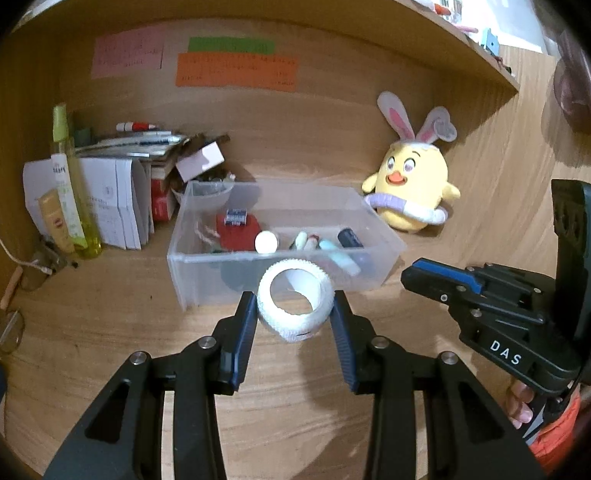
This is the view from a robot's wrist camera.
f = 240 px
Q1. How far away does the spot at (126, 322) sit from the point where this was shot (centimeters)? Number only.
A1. 19

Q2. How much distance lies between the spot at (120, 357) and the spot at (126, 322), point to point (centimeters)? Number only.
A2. 4

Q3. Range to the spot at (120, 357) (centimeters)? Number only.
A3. 16

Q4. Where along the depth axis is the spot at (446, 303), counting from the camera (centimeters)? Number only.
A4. 13

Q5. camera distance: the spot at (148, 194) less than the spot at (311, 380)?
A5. No

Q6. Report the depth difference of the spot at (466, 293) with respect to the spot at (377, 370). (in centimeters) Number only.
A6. 5

